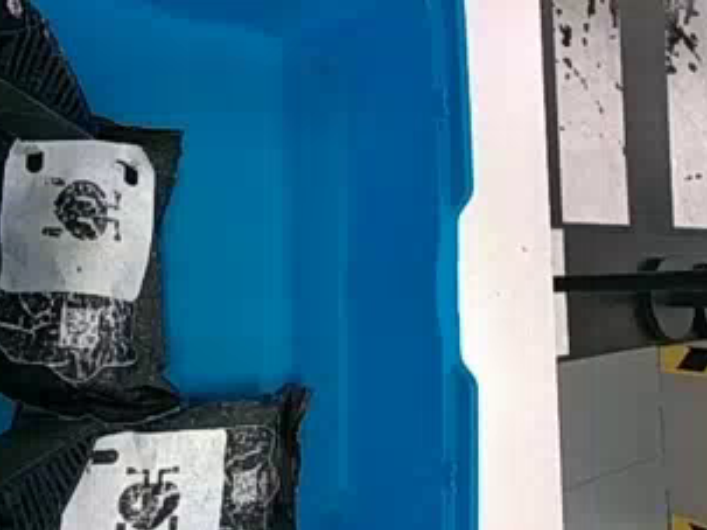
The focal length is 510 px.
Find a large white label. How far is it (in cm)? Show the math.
Pixel: (78, 192)
Edge pixels: (1, 211), (152, 224)
Span in the image = √((152 − 1)² + (224 − 211)²) = 152 px
True span ≈ 5.4 cm
Depth = focal length × true span ÷ span in the image = 510 × 5.4 ÷ 152 = 18.1 cm
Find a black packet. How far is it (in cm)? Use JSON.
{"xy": [68, 353], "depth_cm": 17.6}
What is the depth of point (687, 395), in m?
1.782
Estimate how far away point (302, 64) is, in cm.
28.1
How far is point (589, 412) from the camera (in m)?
1.644
